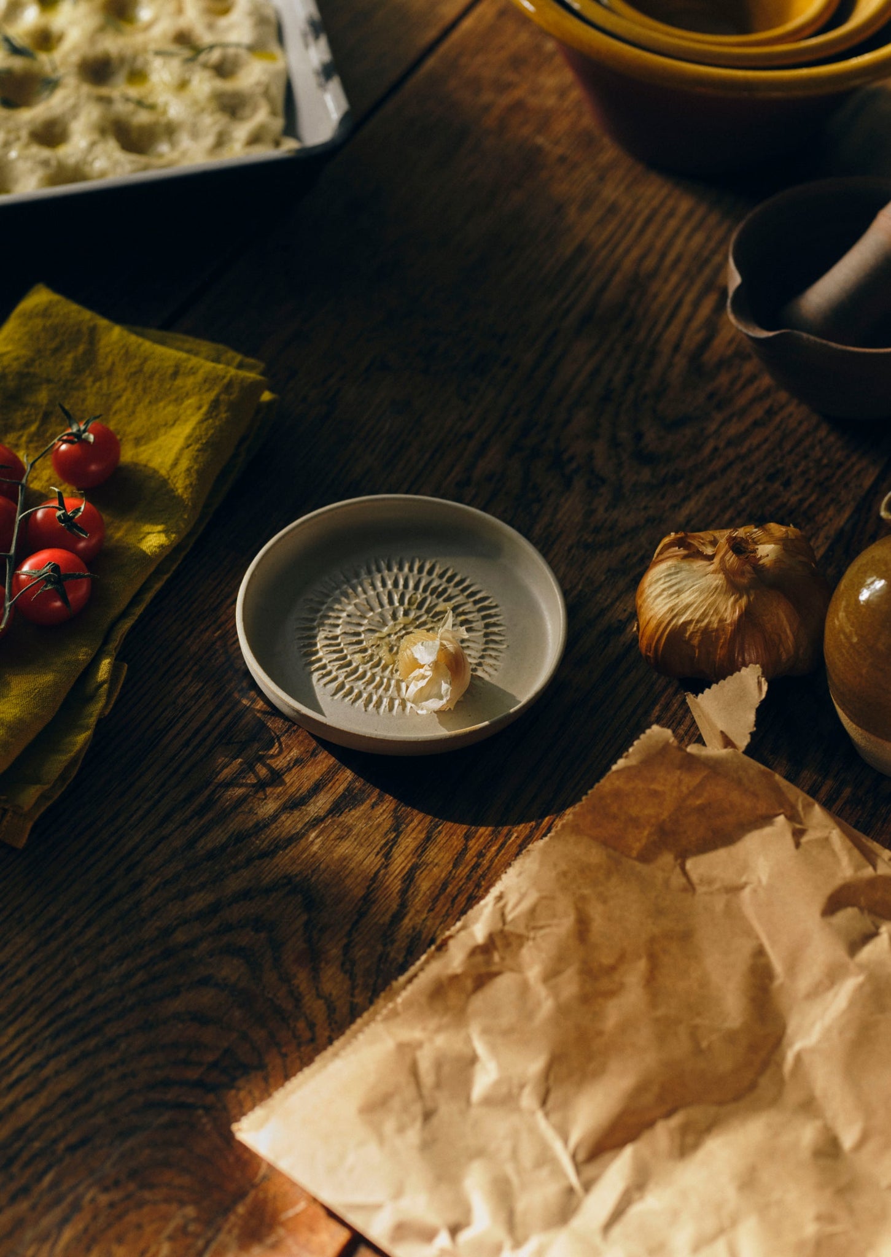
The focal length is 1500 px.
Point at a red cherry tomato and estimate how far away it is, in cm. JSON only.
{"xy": [51, 586], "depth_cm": 50.4}
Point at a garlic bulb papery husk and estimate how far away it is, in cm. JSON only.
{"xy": [732, 603], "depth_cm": 51.6}
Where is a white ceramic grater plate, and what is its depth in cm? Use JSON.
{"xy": [384, 597], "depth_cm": 54.9}
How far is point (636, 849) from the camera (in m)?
0.47
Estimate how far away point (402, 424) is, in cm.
61.0
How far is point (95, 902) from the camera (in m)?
0.48
